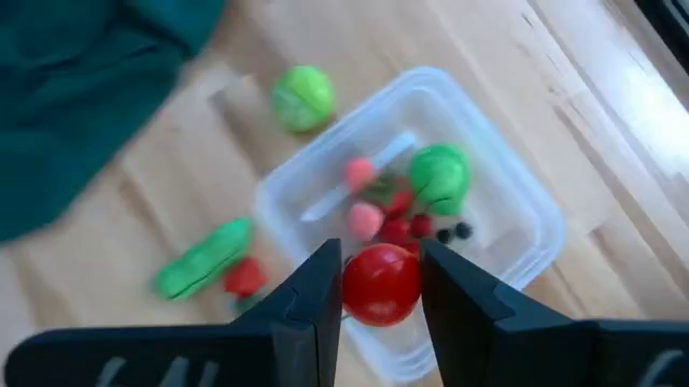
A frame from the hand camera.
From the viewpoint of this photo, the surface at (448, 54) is 12.8 inches away.
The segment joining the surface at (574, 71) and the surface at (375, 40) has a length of 7.6 inches.
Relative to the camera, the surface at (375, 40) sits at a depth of 12.7 inches.
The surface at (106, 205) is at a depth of 11.4 inches.
